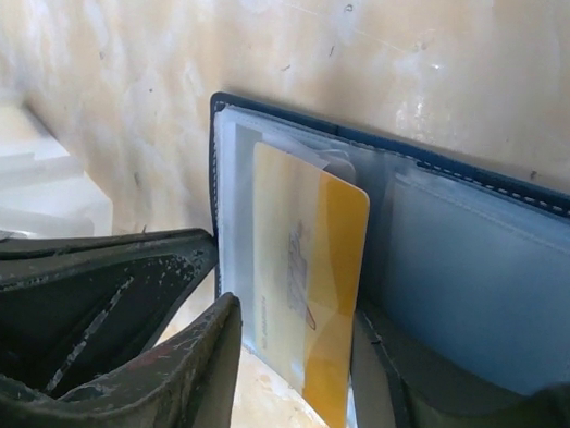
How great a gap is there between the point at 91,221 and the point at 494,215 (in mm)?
205

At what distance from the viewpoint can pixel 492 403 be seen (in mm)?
67

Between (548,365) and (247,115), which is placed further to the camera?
(247,115)

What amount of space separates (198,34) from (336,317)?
11.5 cm

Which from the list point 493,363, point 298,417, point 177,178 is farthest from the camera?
point 177,178

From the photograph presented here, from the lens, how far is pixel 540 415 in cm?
3.5

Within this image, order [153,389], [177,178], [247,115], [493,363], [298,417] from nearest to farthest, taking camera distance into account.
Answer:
[153,389] → [493,363] → [247,115] → [298,417] → [177,178]

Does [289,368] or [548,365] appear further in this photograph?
[289,368]

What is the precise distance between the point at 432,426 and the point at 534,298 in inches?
2.62

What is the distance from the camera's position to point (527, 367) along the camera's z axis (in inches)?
4.32

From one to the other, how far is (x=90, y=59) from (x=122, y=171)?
58 millimetres

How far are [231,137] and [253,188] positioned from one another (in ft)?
0.063

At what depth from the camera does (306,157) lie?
13.8cm

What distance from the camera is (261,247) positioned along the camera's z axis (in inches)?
6.35

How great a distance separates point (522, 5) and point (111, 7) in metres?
0.182

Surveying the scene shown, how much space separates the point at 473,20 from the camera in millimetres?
107

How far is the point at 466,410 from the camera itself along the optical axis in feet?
0.198

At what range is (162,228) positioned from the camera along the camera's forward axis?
235 millimetres

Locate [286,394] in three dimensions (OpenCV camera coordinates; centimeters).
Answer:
(0.1, 7.6, 19.4)

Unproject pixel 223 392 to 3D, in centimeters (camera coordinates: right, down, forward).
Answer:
(-1.4, 4.2, 10.8)

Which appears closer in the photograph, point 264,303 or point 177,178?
point 264,303

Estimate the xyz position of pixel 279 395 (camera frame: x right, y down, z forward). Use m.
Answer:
(-0.002, 0.078, 0.198)

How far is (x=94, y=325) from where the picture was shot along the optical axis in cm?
17.1
